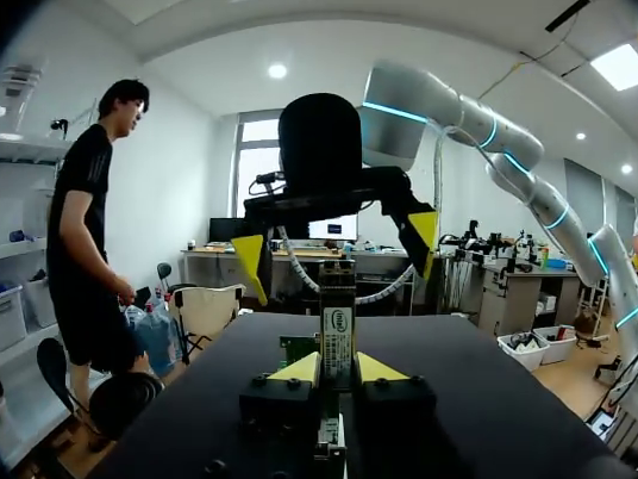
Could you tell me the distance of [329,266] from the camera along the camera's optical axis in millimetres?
125

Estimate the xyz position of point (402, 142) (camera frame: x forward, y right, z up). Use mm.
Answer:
(322, 116, 139)

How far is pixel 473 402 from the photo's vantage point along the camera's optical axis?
282mm

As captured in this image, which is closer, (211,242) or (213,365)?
(213,365)

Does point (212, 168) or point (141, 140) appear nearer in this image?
point (141, 140)

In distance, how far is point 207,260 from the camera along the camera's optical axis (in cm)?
309.3

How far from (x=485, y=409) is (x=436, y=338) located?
0.924 ft

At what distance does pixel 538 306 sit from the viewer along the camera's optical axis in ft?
4.858

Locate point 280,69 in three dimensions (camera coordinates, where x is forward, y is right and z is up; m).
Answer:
(2.107, -0.420, 1.732)

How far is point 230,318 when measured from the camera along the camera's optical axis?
1.445 m

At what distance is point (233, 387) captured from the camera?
353 millimetres

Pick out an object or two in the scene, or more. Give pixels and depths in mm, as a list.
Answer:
- optical module [337,333]: 119 mm

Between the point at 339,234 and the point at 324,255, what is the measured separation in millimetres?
556

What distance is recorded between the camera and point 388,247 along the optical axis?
291.5 cm

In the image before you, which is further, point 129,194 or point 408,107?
point 129,194

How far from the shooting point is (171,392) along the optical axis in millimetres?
308

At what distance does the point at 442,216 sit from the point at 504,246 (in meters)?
1.266

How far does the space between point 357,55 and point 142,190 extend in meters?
2.366
